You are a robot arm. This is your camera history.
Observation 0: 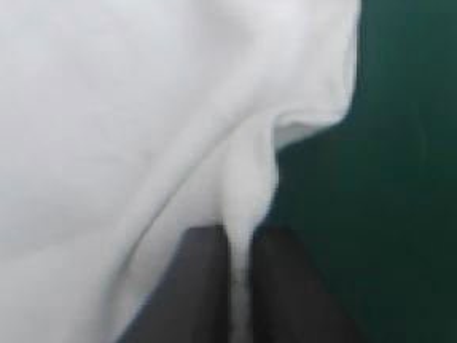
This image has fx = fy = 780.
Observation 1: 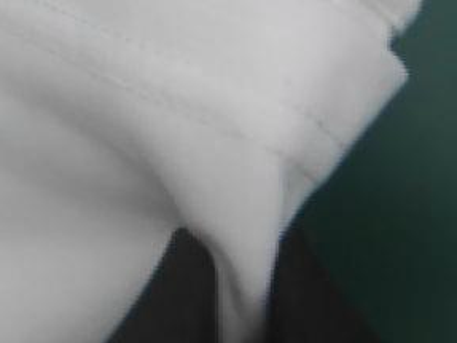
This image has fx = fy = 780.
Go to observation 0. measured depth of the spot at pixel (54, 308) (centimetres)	14.8
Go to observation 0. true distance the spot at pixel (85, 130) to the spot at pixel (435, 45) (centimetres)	6.3
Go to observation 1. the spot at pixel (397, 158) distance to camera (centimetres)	18.1
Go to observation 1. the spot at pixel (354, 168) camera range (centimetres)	18.2
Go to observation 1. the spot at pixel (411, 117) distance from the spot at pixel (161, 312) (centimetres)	10.3
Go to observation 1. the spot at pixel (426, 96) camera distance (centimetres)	18.0
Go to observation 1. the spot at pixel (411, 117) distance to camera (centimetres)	18.0
